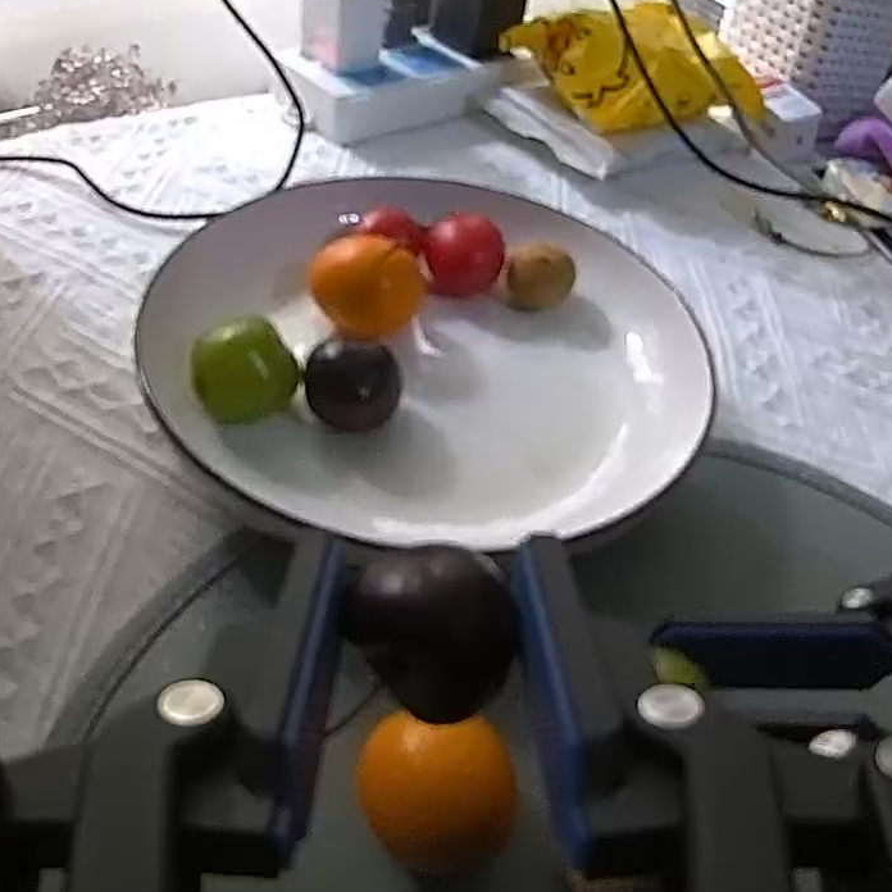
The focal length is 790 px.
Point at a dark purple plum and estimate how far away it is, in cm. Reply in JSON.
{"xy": [433, 628], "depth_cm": 11.0}
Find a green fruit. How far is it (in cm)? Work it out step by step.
Pixel: (244, 369)
Endpoints: (197, 396), (290, 350)
Size in pixels = sqrt((290 - 197)**2 + (396 - 350)**2) = 104 px
Actual size ~ 2.9 cm
Depth = focal length * actual size / size in pixels = 790 * 2.9 / 104 = 22.0 cm
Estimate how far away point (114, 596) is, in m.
0.185
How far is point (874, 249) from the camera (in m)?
0.371
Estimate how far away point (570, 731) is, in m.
0.075
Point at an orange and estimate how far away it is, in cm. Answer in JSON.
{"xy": [438, 788], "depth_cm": 13.5}
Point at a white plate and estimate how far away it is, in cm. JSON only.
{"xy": [633, 433], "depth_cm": 23.6}
